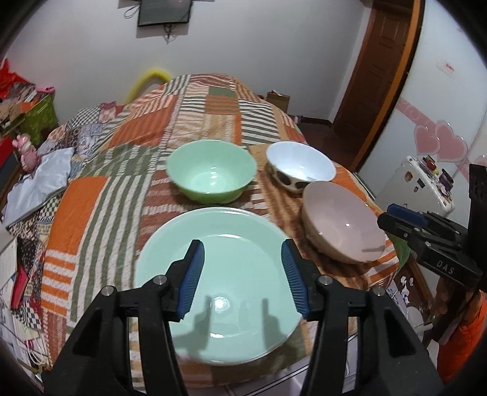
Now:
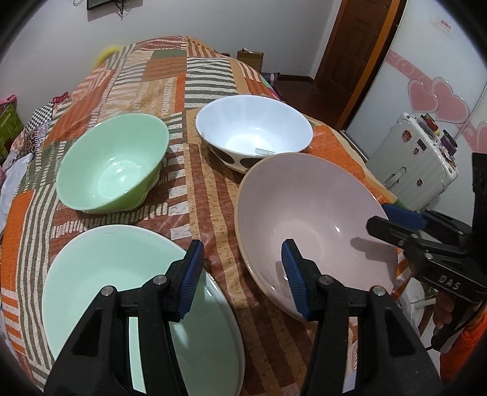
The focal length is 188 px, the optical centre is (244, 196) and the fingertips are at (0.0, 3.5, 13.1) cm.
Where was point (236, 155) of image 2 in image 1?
[294, 179]
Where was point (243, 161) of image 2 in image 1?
[297, 183]
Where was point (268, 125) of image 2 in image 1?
[306, 164]
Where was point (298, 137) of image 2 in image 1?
[324, 174]
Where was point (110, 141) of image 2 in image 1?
[202, 156]
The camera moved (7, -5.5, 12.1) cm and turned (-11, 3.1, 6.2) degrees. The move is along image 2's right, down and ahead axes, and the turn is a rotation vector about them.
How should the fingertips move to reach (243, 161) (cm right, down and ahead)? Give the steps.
Match in image 1: (297, 183)
Lens distortion: too large to triangulate
Depth ≈ 18.6 cm
Right of the camera = (x − centre x) × depth / focal length = (243 − 244) × 18.6 / 188 = -0.1 cm
Down from the camera = (y − centre y) × depth / focal length = (161 − 196) × 18.6 / 188 = -3.5 cm
From the fingertips = (right, down, depth) − fingertips = (-0.1, -3.5, 18.6) − (0.0, 3.5, 13.1) = (-0.1, -7.0, 5.5) cm
Between the fingers? no
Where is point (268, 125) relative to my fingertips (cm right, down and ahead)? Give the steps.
Match in image 1: (306, 164)
Lens distortion: too large to triangulate
Depth ≈ 26.3 cm
Right of the camera ≈ 3.6 cm
Down from the camera ≈ -10.5 cm
From the fingertips = (right, down, depth) − fingertips = (3.6, -10.5, 26.3) − (0.0, 3.5, 13.1) = (3.6, -14.0, 13.2) cm
Between the fingers? no
